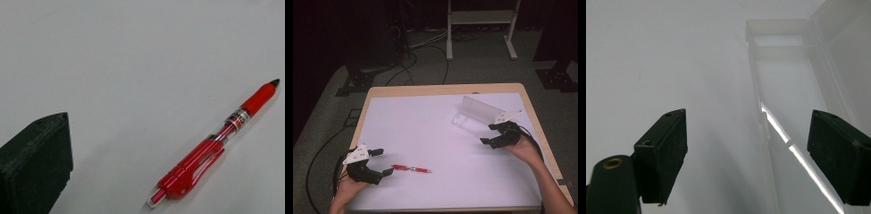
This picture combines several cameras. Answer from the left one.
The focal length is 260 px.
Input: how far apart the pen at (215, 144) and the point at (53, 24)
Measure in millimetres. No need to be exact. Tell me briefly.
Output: Close to 214 millimetres.
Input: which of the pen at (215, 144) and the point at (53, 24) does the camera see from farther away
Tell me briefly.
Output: The point at (53, 24) sits farther back.
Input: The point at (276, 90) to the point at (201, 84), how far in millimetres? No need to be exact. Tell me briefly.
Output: That's roughly 62 millimetres.
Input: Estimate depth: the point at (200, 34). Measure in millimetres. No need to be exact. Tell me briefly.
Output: The depth is 272 millimetres.
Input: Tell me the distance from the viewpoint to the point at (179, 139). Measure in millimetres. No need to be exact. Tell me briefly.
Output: About 184 millimetres.
